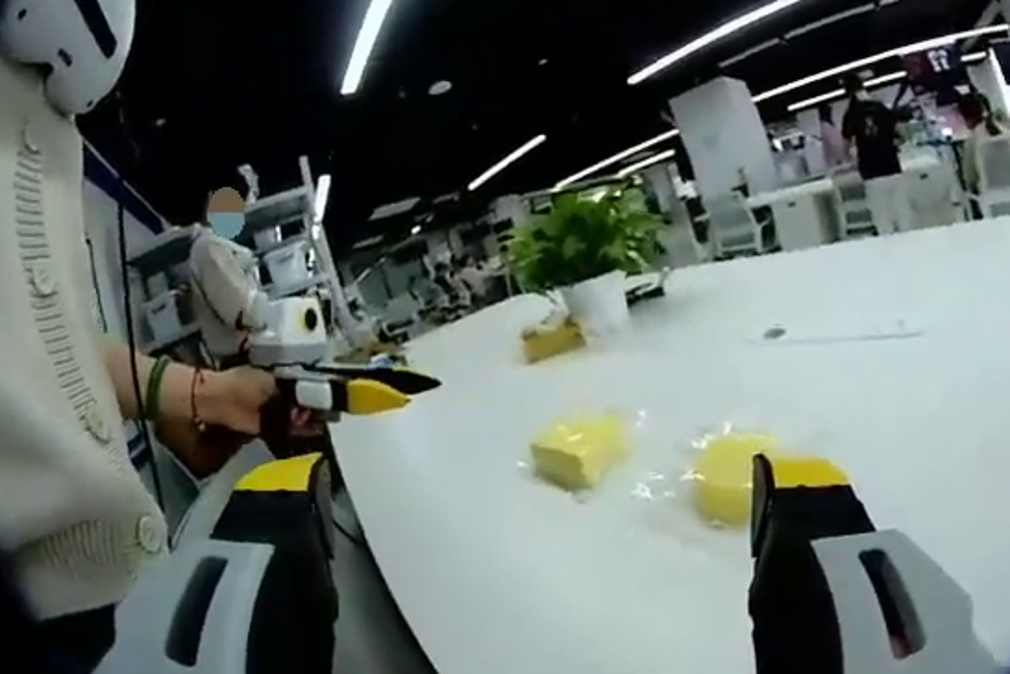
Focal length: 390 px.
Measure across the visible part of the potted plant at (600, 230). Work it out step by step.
True span ≈ 28.4 cm
Endpoints: (560, 292), (627, 191)
Apparent span = √((627 - 560)² + (292 - 191)²) = 121 px
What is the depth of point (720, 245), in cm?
344.8
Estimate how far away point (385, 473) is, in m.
0.510
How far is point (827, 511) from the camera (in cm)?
6.2
